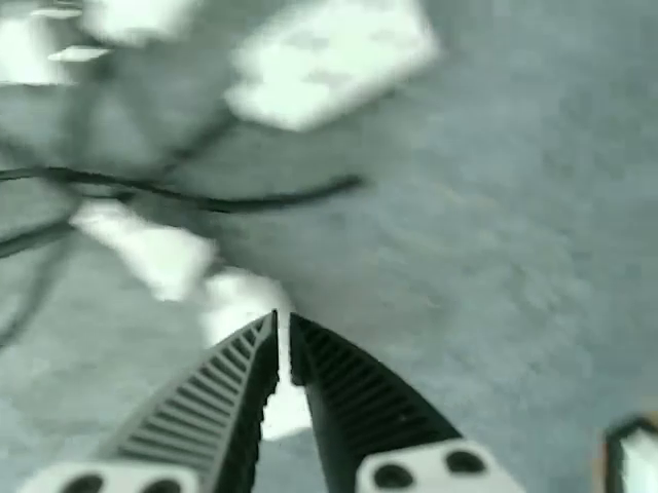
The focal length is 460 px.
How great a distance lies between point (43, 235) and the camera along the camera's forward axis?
0.16m

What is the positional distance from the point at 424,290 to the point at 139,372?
4.39 inches

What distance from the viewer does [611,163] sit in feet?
0.54

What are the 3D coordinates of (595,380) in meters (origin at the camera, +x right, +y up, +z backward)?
(0.105, -0.052, -0.182)

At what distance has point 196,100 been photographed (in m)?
0.15

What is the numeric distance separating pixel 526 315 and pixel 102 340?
159mm

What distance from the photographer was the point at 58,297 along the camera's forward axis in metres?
0.17

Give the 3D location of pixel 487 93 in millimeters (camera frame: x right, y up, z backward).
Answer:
(54, 52, -157)

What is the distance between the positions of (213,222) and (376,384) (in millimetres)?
91

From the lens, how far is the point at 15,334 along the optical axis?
171 mm

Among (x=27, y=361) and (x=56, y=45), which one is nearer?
(x=56, y=45)

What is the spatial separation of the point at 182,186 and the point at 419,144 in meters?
0.08

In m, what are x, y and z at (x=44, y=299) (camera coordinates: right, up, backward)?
(-0.102, -0.019, -0.169)

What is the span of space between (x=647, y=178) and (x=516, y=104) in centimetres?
5.5

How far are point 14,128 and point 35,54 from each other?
0.083 ft

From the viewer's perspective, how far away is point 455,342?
17.7 cm

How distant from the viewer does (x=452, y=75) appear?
0.511 ft

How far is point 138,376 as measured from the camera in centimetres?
17.6

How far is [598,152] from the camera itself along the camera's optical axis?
0.533 feet

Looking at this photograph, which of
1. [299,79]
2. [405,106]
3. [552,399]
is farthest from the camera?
[552,399]

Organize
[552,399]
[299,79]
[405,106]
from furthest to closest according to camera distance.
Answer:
[552,399]
[405,106]
[299,79]

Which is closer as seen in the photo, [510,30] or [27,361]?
[510,30]

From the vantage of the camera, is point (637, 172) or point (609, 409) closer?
point (637, 172)
